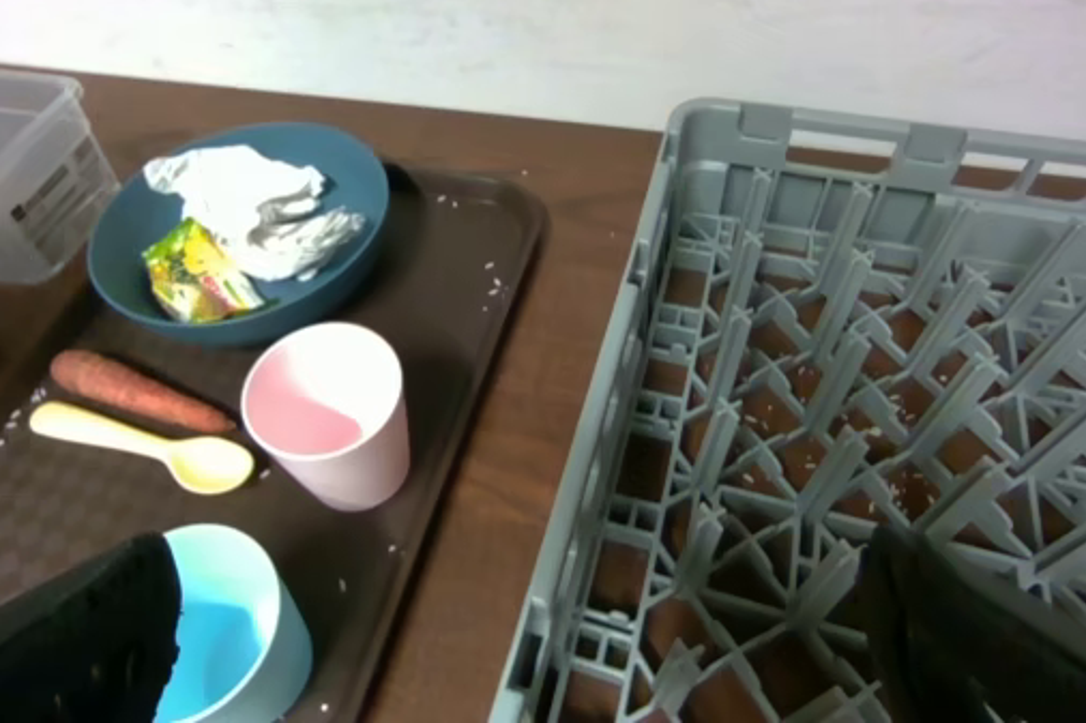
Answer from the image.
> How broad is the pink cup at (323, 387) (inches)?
roughly 3.7 inches
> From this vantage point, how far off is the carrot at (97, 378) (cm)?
roughly 41.8 centimeters
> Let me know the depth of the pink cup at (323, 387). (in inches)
roughly 14.4 inches
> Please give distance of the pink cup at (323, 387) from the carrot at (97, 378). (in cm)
roughly 15.9 centimeters
